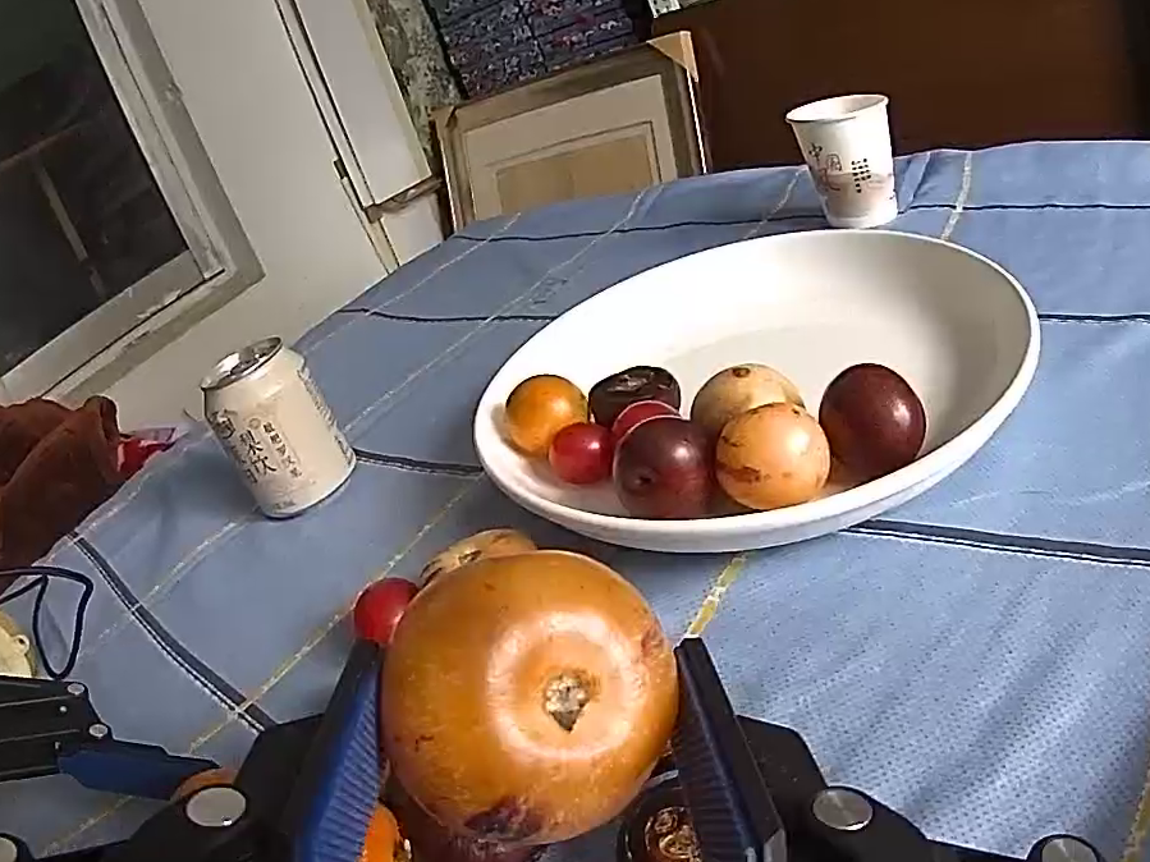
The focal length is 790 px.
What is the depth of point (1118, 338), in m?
0.287
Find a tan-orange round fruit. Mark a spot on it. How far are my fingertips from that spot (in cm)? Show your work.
Where the fingertips would meet: pixel (540, 677), depth: about 12.9 cm
Tan-orange round fruit: pixel (530, 696), depth: about 10.1 cm
Ahead = object depth - fingertip depth = 10.1 - 12.9 = -2.8 cm
Right of the fingertips: about -0.2 cm
Down from the fingertips: about -0.5 cm
Total distance = sqrt(ahead^2 + right^2 + down^2) = sqrt((-2.8)^2 + (-0.2)^2 + (-0.5)^2) = 2.9 cm
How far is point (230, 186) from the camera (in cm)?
144.6
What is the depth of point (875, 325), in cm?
36.7
